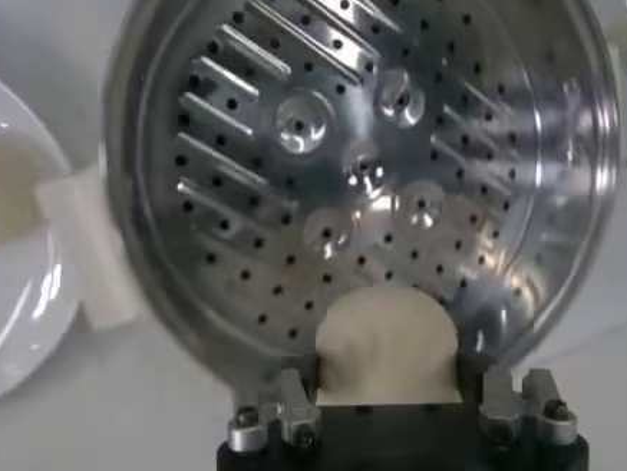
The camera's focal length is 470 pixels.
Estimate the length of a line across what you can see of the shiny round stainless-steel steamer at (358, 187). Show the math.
True size ≈ 29.8 cm
Edge pixels: (108, 187), (614, 187)
Size in the image = 614 − 108 = 506 px
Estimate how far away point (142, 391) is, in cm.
45.1
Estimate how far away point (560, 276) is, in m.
0.32
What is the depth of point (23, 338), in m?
0.40
